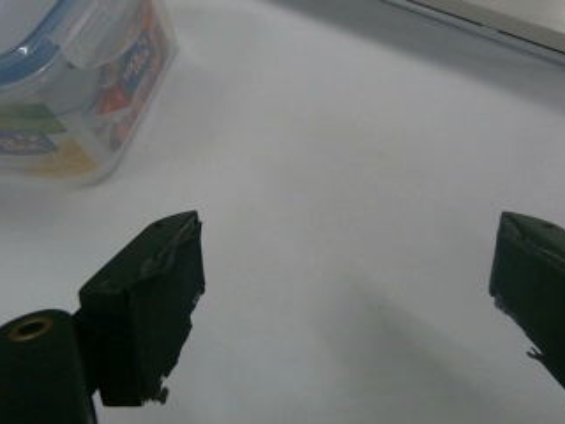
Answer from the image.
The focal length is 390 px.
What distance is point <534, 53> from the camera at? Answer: 0.200 metres
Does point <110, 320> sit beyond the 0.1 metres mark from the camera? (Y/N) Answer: N
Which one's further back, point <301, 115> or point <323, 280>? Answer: Point <301, 115>
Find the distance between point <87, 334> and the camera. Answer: 0.068 metres
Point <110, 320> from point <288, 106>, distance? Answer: 0.156 metres
